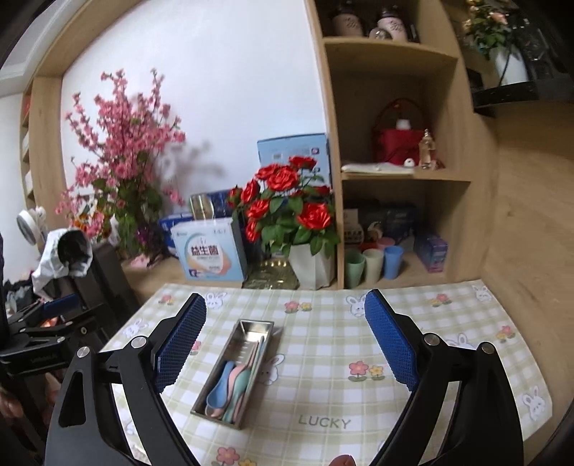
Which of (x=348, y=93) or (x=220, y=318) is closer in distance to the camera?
(x=220, y=318)

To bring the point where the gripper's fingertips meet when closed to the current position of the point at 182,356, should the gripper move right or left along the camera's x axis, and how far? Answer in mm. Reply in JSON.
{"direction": "left", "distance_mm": 45}

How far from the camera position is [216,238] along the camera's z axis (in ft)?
2.538

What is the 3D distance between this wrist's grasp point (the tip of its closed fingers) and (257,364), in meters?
0.352

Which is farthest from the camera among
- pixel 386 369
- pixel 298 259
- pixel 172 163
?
pixel 172 163

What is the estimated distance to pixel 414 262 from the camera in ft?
2.524

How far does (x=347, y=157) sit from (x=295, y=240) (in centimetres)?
44.2

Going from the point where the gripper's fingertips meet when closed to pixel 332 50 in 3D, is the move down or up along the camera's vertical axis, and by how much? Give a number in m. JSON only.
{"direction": "up", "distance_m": 0.554}

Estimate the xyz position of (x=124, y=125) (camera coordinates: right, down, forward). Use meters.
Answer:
(-0.729, -0.515, 0.724)

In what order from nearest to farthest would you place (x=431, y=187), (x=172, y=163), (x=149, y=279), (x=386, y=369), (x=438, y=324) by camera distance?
(x=386, y=369)
(x=438, y=324)
(x=431, y=187)
(x=149, y=279)
(x=172, y=163)

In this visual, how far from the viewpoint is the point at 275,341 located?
501mm

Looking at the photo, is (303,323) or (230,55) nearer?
(303,323)

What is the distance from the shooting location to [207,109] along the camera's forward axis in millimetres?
862

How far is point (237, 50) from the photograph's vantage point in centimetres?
71.7

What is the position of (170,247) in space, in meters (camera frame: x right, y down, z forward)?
(-0.607, 0.050, 1.088)

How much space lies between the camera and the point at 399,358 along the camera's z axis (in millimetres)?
69

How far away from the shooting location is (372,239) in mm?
792

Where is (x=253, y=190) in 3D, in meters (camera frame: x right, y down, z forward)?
(-0.080, -0.128, 0.586)

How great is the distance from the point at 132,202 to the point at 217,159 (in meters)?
0.498

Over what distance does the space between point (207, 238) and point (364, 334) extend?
610 millimetres

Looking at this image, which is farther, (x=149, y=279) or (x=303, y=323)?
(x=149, y=279)

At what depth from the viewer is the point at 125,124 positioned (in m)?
0.727

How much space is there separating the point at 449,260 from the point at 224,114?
1.086 m

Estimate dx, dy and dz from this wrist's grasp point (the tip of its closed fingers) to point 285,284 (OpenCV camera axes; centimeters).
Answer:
(0.7, 12.8, 64.6)

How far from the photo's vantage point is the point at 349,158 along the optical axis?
0.795 meters

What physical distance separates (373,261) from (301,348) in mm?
363

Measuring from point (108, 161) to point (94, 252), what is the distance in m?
0.429
